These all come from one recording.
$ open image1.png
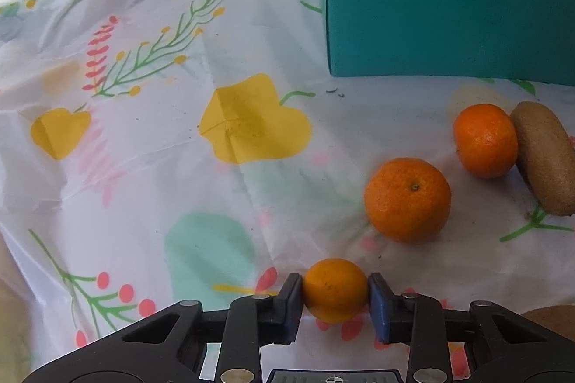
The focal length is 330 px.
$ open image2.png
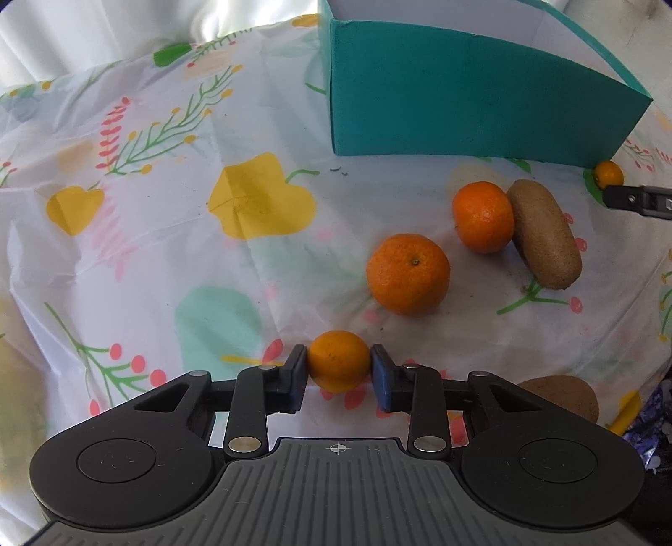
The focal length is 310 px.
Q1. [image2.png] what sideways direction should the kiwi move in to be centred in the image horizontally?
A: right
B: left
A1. B

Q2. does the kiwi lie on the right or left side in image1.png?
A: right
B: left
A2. A

